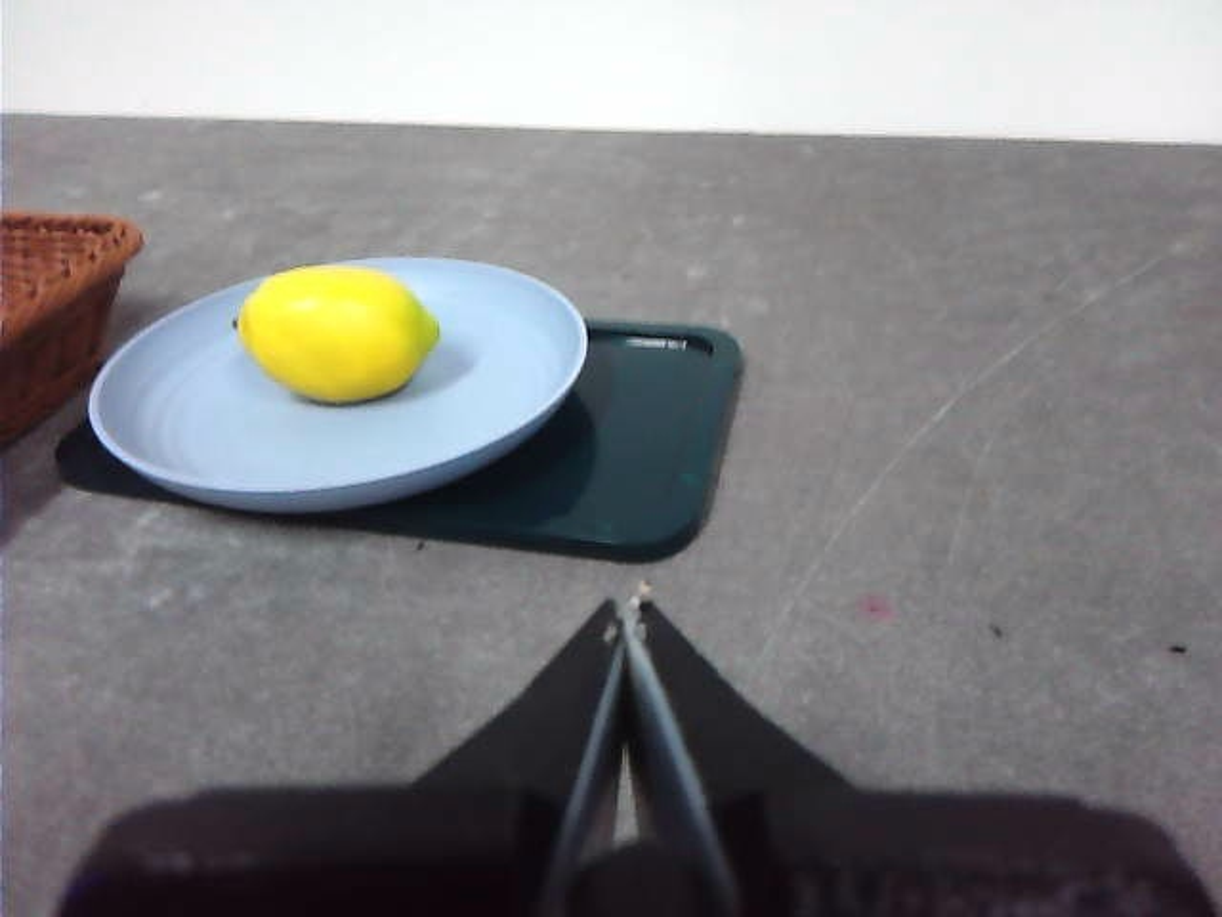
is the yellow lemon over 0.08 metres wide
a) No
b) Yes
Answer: a) No
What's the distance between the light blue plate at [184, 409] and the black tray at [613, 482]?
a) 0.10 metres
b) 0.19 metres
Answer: b) 0.19 metres
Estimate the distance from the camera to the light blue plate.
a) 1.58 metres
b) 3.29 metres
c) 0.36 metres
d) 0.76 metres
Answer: c) 0.36 metres
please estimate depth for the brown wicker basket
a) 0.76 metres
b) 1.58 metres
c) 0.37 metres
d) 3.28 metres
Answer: c) 0.37 metres
